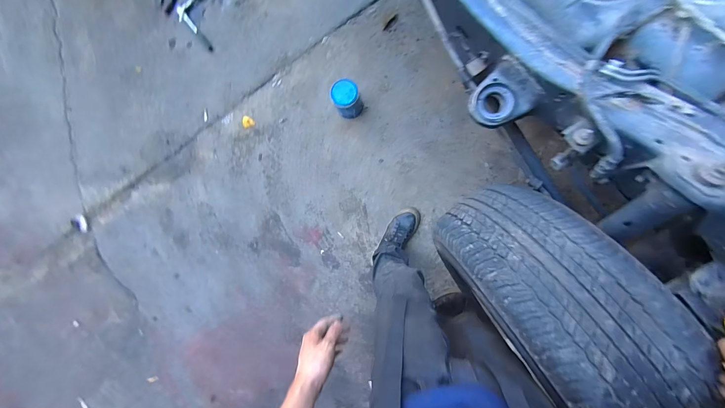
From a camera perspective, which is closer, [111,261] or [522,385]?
[522,385]

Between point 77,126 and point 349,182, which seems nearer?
point 349,182

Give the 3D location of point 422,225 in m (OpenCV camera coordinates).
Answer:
(0.247, 0.091, 1.303)

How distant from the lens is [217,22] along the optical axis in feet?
4.787

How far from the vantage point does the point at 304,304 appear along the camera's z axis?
133.6 centimetres

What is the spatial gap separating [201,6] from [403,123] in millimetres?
1118

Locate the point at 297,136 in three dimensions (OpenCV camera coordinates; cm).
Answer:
(-28.7, -29.8, 138.6)

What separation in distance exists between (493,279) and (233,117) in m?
1.292

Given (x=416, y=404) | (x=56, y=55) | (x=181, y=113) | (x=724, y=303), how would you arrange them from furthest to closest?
(x=56, y=55) > (x=181, y=113) > (x=724, y=303) > (x=416, y=404)

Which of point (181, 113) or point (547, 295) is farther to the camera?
point (181, 113)

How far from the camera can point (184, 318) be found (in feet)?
4.666

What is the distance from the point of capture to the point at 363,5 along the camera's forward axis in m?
1.373

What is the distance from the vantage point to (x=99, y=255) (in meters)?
1.488

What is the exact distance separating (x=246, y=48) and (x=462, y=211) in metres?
1.233

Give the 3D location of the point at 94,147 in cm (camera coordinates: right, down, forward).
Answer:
(-129.8, -27.2, 151.8)

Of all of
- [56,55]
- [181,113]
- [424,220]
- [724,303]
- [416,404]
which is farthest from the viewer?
[56,55]

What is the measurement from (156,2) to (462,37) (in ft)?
5.071

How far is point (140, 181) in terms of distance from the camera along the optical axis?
4.840ft

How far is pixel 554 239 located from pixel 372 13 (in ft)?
4.037

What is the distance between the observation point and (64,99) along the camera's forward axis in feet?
5.191

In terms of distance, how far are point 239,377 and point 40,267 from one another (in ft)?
3.813

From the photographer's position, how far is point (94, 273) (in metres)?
1.505

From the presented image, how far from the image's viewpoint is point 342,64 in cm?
138.7
